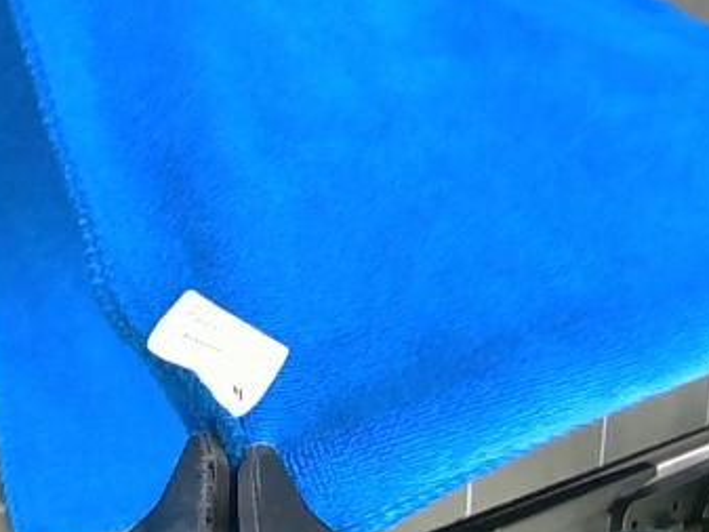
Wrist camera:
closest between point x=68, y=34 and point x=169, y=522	point x=169, y=522
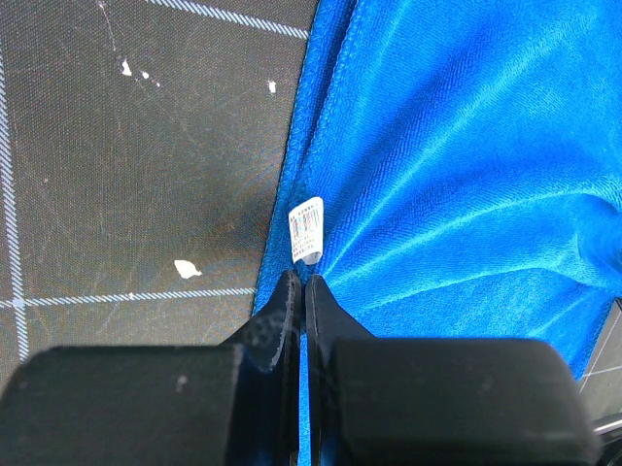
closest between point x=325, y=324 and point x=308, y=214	point x=325, y=324
